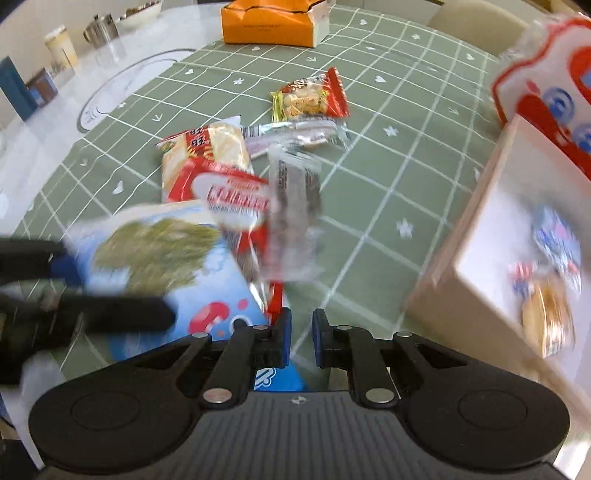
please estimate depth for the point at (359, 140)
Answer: About 24.5 cm
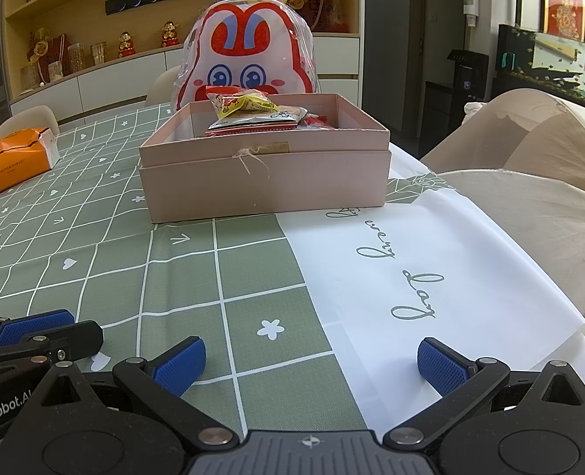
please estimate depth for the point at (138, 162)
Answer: About 40.6 cm
